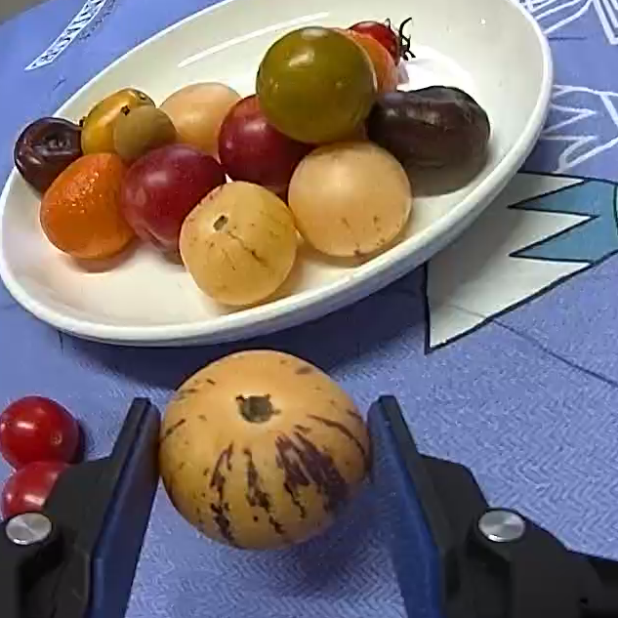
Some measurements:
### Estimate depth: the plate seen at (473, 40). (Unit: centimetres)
25.3 centimetres.

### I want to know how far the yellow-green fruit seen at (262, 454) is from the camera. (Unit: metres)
0.106 metres.

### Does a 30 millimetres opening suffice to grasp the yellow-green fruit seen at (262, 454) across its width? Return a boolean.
False

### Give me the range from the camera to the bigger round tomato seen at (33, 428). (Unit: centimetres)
18.2 centimetres.

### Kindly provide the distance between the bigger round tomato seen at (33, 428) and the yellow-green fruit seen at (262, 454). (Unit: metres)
0.110 metres.

